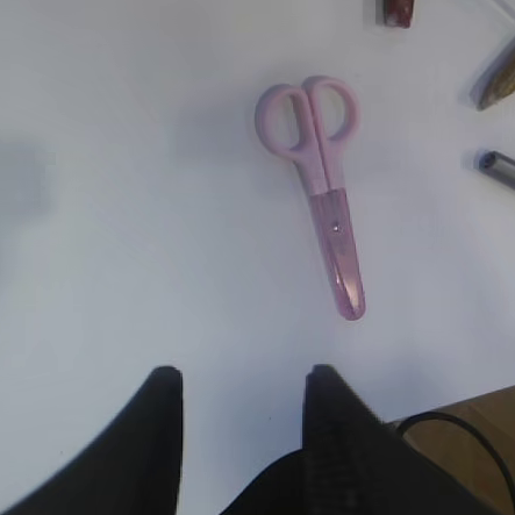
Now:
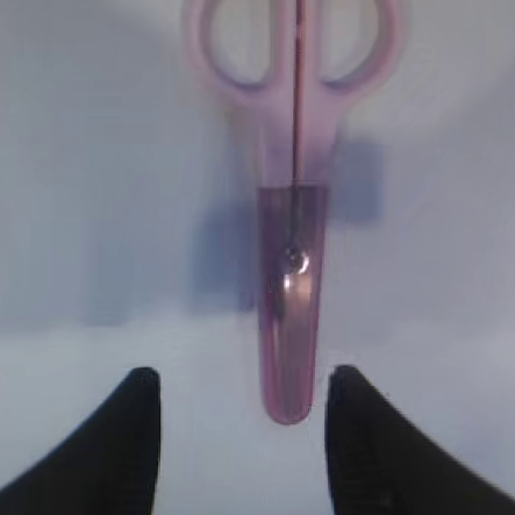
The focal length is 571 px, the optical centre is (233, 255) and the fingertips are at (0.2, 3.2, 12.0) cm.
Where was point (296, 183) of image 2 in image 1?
[330, 189]
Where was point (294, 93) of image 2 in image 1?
[319, 146]
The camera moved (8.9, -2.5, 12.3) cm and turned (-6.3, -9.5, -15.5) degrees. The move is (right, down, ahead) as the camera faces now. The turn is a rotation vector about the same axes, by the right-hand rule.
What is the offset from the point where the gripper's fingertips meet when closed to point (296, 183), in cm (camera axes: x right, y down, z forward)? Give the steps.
Same point in image 1: (330, 189)
Lens distortion: small
Corrected for the turn = (330, 189) rotated by (6.3, 9.5, 15.5) degrees = (457, 164)
Parallax in x = 457 - 296 = 161 px
Pixels from centre = 457 - 233 = 224 px
Depth = (focal length × move right - pixels from centre × move ahead) / parallax = (571 × 8.9 - 224 × 12.3) / 161 = (5081.9 - 2755.2) / 161 = 2326.7 / 161 = 14.5 cm
Right of the camera = (x - centre x) × depth / focal length = (296 - 233) × 14.5 / 571 = 1.6 cm
Down from the camera = (y - centre y) × depth / focal length = (183 - 255) × 14.5 / 571 = -1.8 cm
From the fingertips = (right, down, depth) - fingertips = (1.6, -1.8, 14.5) - (0.2, 3.2, 12.0) = (1.4, -5.0, 2.5) cm
Between the fingers? no
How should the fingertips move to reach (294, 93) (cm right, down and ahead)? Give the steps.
Same point in image 1: (319, 146)
Lens distortion: small
Corrected for the turn = (319, 146) rotated by (6.3, 9.5, 15.5) degrees = (459, 116)
Parallax in x = 459 - 294 = 165 px
Pixels from centre = 459 - 233 = 226 px
Depth = (focal length × move right - pixels from centre × move ahead) / parallax = (571 × 8.9 - 226 × 12.3) / 165 = (5081.9 - 2779.8) / 165 = 2302.1 / 165 = 14.0 cm
Right of the camera = (x - centre x) × depth / focal length = (294 - 233) × 14.0 / 571 = 1.5 cm
Down from the camera = (y - centre y) × depth / focal length = (93 - 255) × 14.0 / 571 = -4.0 cm
From the fingertips = (right, down, depth) - fingertips = (1.5, -4.0, 14.0) - (0.2, 3.2, 12.0) = (1.3, -7.2, 2.0) cm
Between the fingers? no
